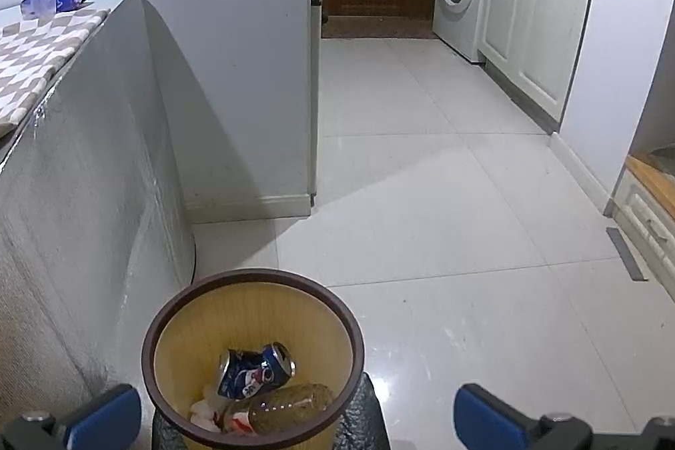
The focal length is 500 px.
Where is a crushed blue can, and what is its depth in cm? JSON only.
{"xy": [248, 373], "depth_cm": 65.4}
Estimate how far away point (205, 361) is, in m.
0.671
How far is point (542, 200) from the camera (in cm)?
161.5
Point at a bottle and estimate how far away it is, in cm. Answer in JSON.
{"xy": [281, 409], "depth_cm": 63.8}
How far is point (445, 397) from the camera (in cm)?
108.0
